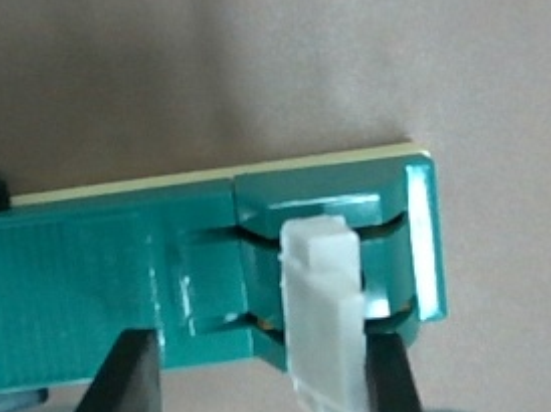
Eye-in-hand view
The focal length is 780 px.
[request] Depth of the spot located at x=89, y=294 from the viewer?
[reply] 194 mm.
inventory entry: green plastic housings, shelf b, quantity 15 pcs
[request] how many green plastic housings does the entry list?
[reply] 15 pcs
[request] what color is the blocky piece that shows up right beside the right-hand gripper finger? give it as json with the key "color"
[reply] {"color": "white"}
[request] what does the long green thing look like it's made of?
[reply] shiny hard plastic
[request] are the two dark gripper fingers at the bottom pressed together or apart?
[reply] they're apart, with a wide gap between them.
